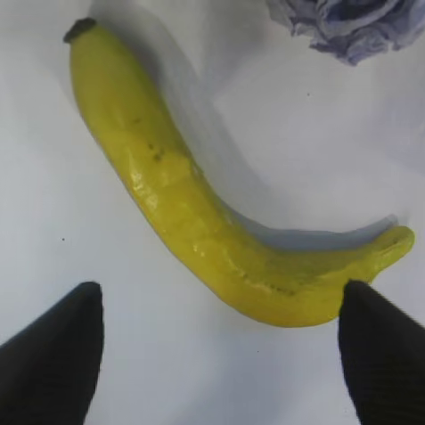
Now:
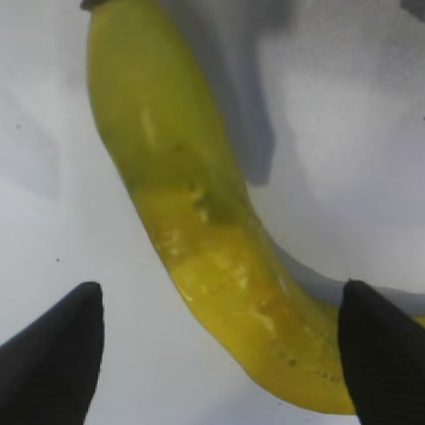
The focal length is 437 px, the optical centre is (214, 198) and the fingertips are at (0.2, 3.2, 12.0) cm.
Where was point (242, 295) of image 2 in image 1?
[199, 226]
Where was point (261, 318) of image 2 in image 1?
[215, 243]
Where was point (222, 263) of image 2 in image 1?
[180, 201]
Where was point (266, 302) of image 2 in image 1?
[217, 229]
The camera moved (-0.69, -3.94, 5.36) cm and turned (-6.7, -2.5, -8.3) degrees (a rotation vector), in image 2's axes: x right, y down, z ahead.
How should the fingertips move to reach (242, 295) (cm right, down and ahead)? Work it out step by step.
Same point in image 1: (199, 226)
Lens distortion: small
Corrected for the turn = (199, 226) rotated by (6.7, 2.5, 8.3) degrees = (218, 174)
Shift in y = 174 - 295 = -121 px
Pixels from centre = 174 - 198 = -24 px
Depth = (focal length * move down - pixels from centre * move ahead) / shift = (437 * (-3.94) - (-24) * 5.36) / (-121) = (-1721.78 - (-128.64)) / (-121) = -1593.14 / (-121) = 13.2 cm
Right of the camera = (x - centre x) * depth / focal length = (242 - 214) * 13.2 / 437 = 0.8 cm
Down from the camera = (y - centre y) * depth / focal length = (295 - 198) * 13.2 / 437 = 2.9 cm
Offset = (right, down, depth) - fingertips = (0.8, 2.9, 13.2) - (0.2, 3.2, 12.0) = (0.6, -0.3, 1.2) cm
Between the fingers? maybe
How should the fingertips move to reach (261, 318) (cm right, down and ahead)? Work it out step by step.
Same point in image 1: (215, 243)
Lens distortion: small
Corrected for the turn = (215, 243) rotated by (6.7, 2.5, 8.3) degrees = (231, 193)
Shift in y = 193 - 318 = -125 px
Pixels from centre = 193 - 198 = -5 px
Depth = (focal length * move down - pixels from centre * move ahead) / shift = (437 * (-3.94) - (-5) * 5.36) / (-125) = (-1721.78 - (-26.8)) / (-125) = -1694.98 / (-125) = 13.6 cm
Right of the camera = (x - centre x) * depth / focal length = (261 - 214) * 13.6 / 437 = 1.5 cm
Down from the camera = (y - centre y) * depth / focal length = (318 - 198) * 13.6 / 437 = 3.7 cm
Offset = (right, down, depth) - fingertips = (1.5, 3.7, 13.6) - (0.2, 3.2, 12.0) = (1.3, 0.5, 1.6) cm
Between the fingers? maybe
